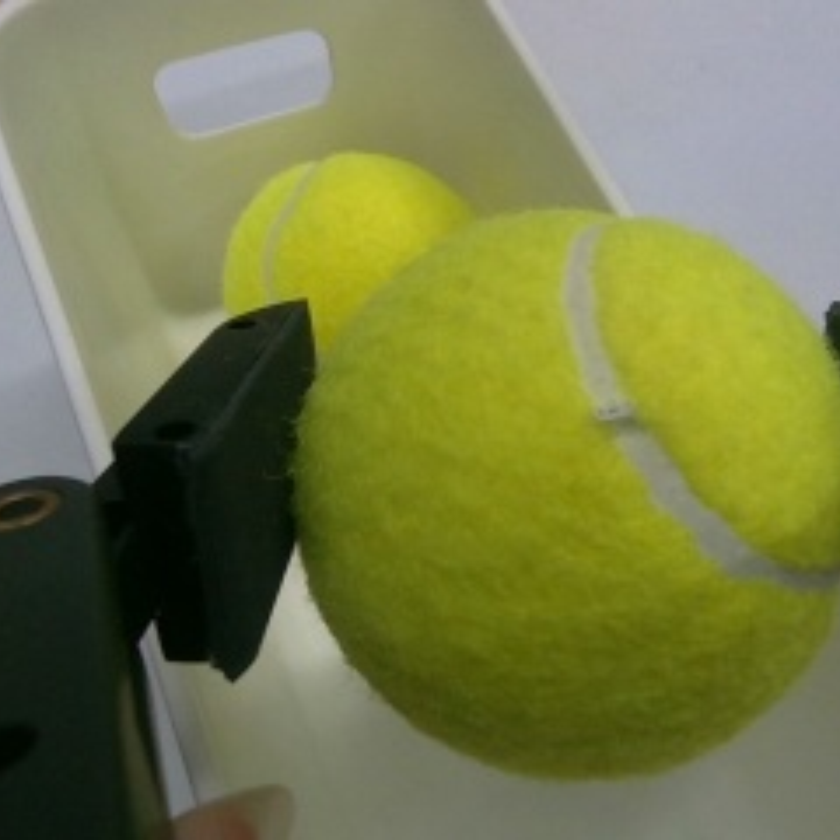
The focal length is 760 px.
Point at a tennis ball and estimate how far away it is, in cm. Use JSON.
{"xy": [582, 488], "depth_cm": 7.3}
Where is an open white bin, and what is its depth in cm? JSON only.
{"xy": [75, 194], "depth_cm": 16.4}
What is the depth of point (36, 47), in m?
0.151
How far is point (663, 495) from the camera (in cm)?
7.3
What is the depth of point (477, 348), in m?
0.078
